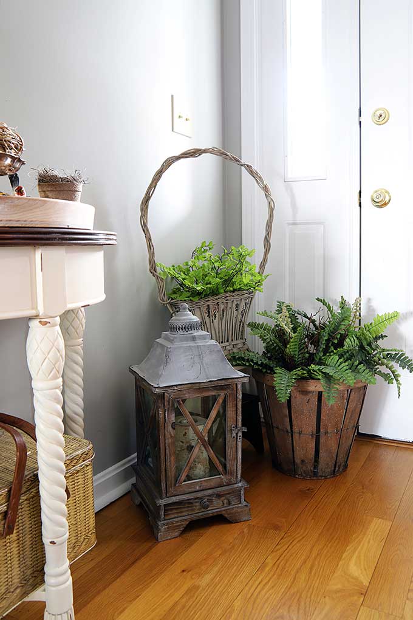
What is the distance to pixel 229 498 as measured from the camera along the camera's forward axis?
139 cm

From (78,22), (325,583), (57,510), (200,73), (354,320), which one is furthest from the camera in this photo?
(200,73)

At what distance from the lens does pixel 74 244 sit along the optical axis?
2.98ft

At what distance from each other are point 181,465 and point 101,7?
122cm

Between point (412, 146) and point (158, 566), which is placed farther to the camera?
point (412, 146)

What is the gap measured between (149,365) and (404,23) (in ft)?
4.69

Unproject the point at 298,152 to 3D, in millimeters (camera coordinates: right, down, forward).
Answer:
(345, -592, 2043)

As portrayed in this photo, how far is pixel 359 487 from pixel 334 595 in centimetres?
53

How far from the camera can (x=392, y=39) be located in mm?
1841

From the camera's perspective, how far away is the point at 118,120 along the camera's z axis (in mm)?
1543

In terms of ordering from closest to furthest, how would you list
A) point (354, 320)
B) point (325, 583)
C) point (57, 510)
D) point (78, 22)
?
point (57, 510) < point (325, 583) < point (78, 22) < point (354, 320)

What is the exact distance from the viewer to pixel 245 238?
2.13m

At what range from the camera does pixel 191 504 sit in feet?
4.41

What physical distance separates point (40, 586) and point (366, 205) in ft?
5.08

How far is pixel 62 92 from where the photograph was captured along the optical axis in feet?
4.43

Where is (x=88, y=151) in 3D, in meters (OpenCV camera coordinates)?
(-0.31, -0.42, 1.44)

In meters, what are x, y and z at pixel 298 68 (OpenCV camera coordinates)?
(0.34, -0.89, 2.02)

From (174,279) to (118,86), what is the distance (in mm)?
604

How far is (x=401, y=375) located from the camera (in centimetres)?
193

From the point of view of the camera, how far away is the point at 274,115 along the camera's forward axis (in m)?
2.05

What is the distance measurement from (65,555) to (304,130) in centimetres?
165

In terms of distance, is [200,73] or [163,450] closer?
[163,450]

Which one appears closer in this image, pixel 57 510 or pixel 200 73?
pixel 57 510
